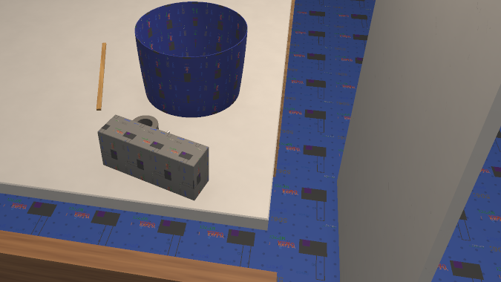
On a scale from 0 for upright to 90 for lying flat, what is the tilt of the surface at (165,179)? 0°
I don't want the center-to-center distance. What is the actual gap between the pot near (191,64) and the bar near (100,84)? 93mm
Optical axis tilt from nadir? 49°
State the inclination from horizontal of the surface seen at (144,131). 0°
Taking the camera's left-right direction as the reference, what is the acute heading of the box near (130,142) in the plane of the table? 24°
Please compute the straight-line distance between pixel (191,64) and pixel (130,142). 194mm
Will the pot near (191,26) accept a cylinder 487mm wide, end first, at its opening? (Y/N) N
